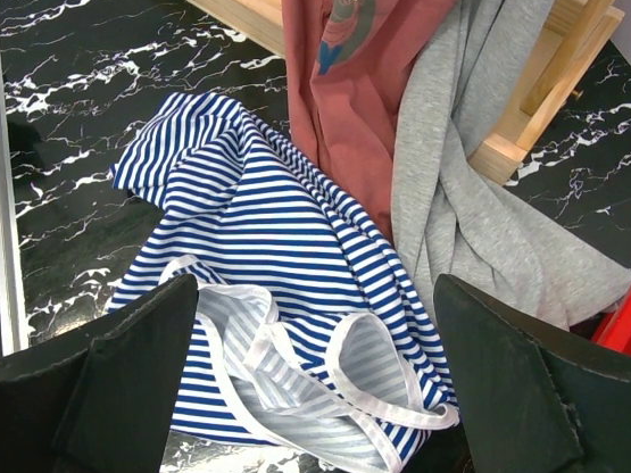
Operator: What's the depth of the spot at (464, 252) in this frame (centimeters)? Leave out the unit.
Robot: 38.4
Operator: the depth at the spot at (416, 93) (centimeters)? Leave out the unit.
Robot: 38.0
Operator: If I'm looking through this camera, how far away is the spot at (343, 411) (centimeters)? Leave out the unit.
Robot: 36.2
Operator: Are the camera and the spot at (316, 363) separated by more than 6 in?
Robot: yes
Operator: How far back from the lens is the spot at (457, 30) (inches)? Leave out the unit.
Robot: 13.9
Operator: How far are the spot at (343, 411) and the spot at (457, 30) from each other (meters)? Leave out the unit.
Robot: 0.322
